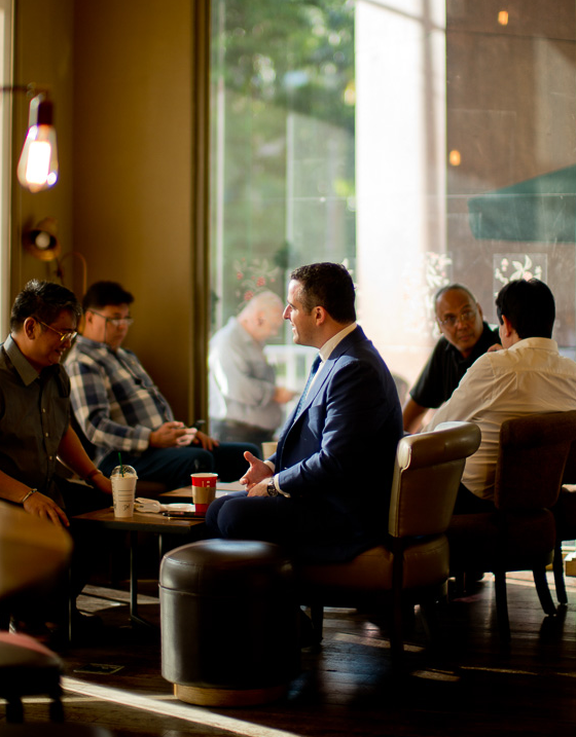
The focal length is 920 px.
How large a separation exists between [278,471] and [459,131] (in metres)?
2.63

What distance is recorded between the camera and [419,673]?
315cm

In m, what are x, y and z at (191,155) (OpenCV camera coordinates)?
(-0.55, -1.21, 5.21)

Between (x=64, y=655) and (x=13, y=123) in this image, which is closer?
(x=64, y=655)

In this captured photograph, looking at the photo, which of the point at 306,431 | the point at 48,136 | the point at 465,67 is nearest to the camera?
the point at 306,431

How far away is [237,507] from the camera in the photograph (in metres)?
3.08

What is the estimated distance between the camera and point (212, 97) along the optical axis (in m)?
5.33

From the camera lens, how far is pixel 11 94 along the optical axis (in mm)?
4589

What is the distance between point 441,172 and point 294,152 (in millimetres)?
842

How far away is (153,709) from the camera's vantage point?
2798 mm

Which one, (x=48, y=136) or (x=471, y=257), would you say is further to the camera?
(x=471, y=257)

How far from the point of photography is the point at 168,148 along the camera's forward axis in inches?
207

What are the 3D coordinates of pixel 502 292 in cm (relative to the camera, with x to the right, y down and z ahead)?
(90, -32, 389)

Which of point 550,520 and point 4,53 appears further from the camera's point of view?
point 4,53

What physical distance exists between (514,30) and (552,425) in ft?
8.47

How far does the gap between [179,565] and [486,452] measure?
1.43m

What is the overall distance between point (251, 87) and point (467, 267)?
64.0 inches

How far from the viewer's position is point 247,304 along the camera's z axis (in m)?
5.35

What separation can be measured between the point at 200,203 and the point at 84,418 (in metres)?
1.55

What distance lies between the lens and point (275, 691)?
2851 millimetres

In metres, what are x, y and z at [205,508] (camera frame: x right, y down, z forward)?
(-0.30, 0.51, 3.34)

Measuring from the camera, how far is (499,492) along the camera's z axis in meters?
3.48

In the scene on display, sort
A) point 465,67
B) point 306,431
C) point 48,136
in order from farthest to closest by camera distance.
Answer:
point 465,67 > point 48,136 > point 306,431
